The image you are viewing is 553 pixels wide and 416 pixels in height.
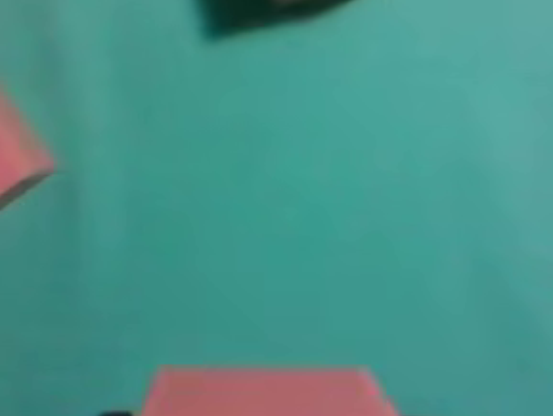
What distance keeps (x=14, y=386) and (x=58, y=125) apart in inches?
2.80

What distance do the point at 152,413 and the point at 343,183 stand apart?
15.2 centimetres

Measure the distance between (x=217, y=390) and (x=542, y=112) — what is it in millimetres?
163

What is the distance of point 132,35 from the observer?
0.249m

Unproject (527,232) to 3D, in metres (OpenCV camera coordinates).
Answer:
(0.068, 0.007, 0.256)

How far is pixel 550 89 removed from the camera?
0.255 meters

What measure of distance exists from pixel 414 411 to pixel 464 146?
7.3cm

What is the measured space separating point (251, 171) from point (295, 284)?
0.033m

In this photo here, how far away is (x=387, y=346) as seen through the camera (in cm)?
25.6

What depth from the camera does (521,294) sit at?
25.7cm

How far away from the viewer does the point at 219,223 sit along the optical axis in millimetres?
253

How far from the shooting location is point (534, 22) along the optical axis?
25.4 centimetres

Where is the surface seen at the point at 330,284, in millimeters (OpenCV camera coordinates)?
(15, 21, 255)

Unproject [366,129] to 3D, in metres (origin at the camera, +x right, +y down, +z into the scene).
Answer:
(0.024, -0.021, 0.253)

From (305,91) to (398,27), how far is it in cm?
3.0

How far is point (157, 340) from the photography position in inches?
10.00

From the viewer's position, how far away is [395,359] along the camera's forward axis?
0.842 feet

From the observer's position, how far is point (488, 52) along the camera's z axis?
254 millimetres
